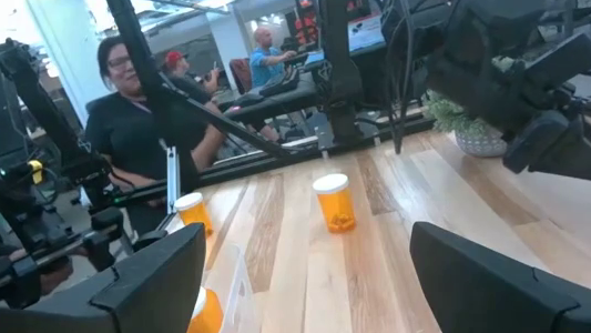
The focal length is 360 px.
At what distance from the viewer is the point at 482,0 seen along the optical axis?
0.327 meters

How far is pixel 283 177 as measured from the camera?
2.365 feet

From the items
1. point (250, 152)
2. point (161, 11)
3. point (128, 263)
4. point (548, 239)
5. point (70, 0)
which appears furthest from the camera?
point (161, 11)

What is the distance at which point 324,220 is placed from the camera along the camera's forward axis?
0.508m

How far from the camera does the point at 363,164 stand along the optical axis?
657mm

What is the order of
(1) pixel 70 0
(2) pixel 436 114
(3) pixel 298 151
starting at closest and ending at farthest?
(2) pixel 436 114, (3) pixel 298 151, (1) pixel 70 0

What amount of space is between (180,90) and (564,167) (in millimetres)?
652

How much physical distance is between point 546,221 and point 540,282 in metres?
0.373

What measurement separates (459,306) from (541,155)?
303 mm

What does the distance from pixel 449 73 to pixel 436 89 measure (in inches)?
0.92

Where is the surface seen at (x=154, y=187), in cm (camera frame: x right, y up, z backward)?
(-34.0, -4.9, -84.8)

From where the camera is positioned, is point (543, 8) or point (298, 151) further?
point (298, 151)

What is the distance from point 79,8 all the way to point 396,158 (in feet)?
13.963

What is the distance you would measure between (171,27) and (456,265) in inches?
182.17

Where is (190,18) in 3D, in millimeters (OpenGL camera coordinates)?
(-1225, 1716, -4137)

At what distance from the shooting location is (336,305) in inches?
13.63

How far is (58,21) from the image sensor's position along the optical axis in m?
3.550

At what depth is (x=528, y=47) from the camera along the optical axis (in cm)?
37.4

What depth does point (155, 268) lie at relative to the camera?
0.237 feet

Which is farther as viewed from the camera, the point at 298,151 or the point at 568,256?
the point at 298,151

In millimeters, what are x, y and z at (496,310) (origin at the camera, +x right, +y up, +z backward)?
(40, -29, -73)

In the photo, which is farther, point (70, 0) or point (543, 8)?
point (70, 0)

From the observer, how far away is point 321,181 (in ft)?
1.535
